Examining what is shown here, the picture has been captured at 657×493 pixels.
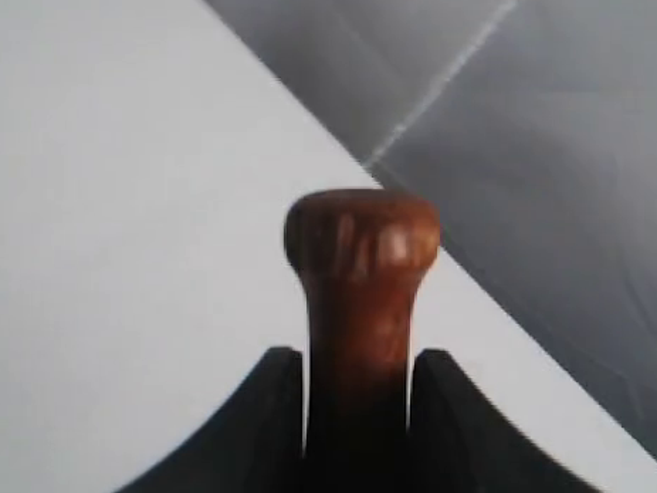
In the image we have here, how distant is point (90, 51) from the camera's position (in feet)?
1.312

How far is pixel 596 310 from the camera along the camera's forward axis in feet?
1.514

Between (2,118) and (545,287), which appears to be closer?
(2,118)

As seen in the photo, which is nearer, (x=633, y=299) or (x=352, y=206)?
(x=352, y=206)

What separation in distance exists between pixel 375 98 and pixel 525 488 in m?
0.400

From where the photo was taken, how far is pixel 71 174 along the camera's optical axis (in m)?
0.362

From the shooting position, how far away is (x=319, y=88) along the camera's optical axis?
1.587ft

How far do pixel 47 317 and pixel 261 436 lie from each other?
270 mm

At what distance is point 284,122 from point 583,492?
0.367 m

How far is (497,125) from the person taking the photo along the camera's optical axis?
16.26 inches

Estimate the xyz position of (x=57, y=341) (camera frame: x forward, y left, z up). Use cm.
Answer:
(32.3, 12.3, -4.3)

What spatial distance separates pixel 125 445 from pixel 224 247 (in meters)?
0.110

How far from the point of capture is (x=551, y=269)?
462 millimetres

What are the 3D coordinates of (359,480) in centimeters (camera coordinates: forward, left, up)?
(10.4, -0.5, -3.4)

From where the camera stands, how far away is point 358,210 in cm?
10.4

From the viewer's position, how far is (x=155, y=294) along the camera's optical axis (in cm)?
34.7

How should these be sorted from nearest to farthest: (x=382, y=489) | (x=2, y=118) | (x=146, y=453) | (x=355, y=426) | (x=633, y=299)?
(x=382, y=489) < (x=355, y=426) < (x=146, y=453) < (x=2, y=118) < (x=633, y=299)

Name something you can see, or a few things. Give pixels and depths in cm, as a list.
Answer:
- grey backdrop (603, 114): 36.7 cm
- reddish-brown pestle (359, 283): 10.4 cm
